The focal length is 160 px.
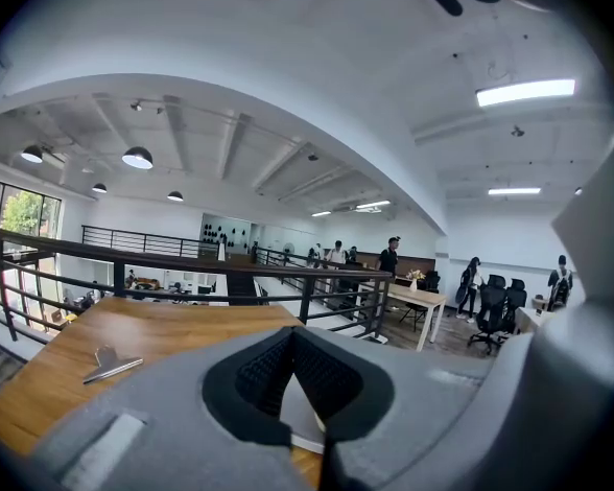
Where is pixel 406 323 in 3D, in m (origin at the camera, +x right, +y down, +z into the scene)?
(2.095, 1.596, 2.817)

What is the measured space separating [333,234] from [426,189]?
490.3 cm

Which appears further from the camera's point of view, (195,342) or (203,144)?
(203,144)

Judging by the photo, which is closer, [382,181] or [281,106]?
[281,106]

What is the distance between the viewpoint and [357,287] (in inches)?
113.11

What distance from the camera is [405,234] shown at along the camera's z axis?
5342 millimetres

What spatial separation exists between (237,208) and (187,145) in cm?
315.4

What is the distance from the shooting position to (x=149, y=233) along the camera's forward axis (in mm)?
4536

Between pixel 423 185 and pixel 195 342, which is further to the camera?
pixel 423 185

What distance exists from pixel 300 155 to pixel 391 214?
409.6cm

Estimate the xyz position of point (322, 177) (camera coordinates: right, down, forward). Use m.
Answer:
(0.503, -2.202, 4.872)

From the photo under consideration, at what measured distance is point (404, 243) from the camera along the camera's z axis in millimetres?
5336

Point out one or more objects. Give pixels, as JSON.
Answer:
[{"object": "clip", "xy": [109, 363]}]

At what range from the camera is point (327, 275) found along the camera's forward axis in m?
1.390

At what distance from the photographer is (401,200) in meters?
2.441

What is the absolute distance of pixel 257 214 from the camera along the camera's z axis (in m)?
6.789

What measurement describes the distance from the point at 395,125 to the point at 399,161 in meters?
0.675

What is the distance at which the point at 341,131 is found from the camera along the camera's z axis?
139.1 centimetres
